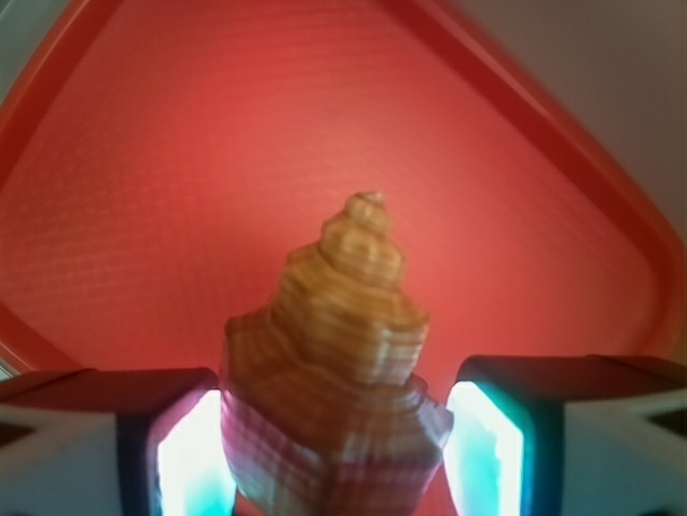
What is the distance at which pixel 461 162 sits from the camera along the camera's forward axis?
215 millimetres

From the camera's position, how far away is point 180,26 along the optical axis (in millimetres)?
187

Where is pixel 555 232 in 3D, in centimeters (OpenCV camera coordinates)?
(13.7, -1.6, 22.9)

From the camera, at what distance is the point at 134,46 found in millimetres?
185

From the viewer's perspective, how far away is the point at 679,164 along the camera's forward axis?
9.10 inches

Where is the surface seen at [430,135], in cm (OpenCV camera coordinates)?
(5.2, -7.2, 21.1)

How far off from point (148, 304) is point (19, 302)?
8.2 cm

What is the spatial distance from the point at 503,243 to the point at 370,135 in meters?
0.106

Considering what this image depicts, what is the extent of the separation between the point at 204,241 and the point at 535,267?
0.207 m

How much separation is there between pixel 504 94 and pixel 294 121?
0.412 ft

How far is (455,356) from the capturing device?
23.1 centimetres

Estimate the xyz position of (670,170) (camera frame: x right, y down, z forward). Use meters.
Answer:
(0.226, -0.061, 0.231)

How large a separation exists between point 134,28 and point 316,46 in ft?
0.338

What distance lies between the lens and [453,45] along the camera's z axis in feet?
0.670

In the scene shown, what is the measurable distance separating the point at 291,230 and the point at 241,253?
33 mm

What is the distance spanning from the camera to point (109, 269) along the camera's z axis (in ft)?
0.651

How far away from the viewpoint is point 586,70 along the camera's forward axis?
21.5 centimetres

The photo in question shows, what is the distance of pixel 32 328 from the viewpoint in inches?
7.74
